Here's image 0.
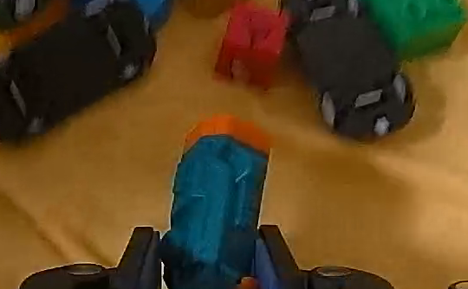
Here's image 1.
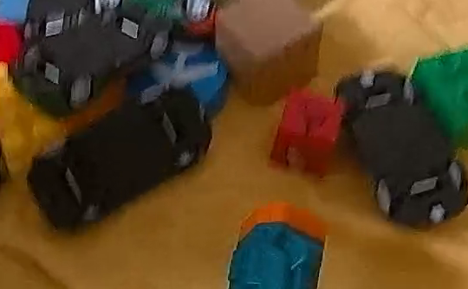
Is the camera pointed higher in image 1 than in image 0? Yes.
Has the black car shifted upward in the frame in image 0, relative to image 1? Yes.
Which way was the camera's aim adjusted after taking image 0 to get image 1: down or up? Up.
